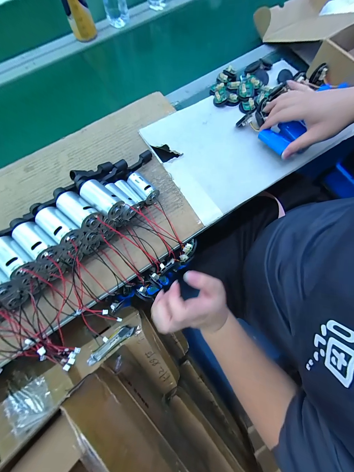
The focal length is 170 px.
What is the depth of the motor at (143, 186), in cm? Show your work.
Opposite edges: (128, 176), (156, 200)
Physical size across the view ≈ 7.1 cm
Apparent size = √((156 - 128)² + (200 - 176)²) = 37 px
Depth = focal length · physical size / apparent size = 170 · 7.1 / 37 = 32.6 cm
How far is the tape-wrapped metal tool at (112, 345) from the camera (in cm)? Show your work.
Opposite edges: (88, 364), (136, 326)
Physical size across the view ≈ 17.8 cm
Apparent size = √((136 - 88)² + (364 - 326)²) = 61 px
Depth = focal length · physical size / apparent size = 170 · 17.8 / 61 = 49.6 cm
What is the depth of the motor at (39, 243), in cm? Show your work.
Opposite edges: (19, 223), (56, 260)
Physical size across the view ≈ 7.6 cm
Apparent size = √((56 - 19)² + (260 - 223)²) = 52 px
Depth = focal length · physical size / apparent size = 170 · 7.6 / 52 = 24.8 cm
